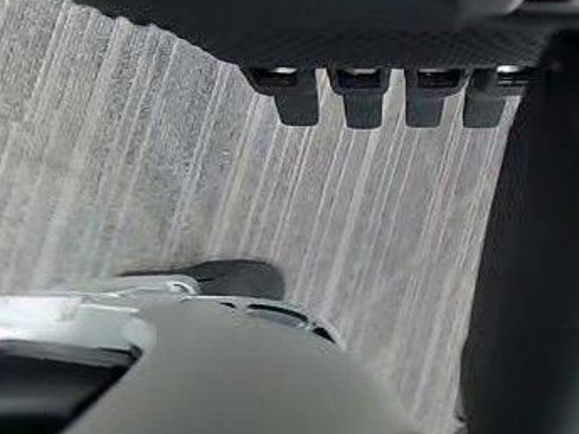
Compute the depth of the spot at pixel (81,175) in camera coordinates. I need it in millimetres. 640 mm
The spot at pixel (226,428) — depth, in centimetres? 7.0 cm
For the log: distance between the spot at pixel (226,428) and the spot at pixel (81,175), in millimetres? 617 mm
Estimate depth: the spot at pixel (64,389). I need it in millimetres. 84 mm
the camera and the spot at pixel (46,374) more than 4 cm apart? Yes
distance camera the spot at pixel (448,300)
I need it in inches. 27.8 in
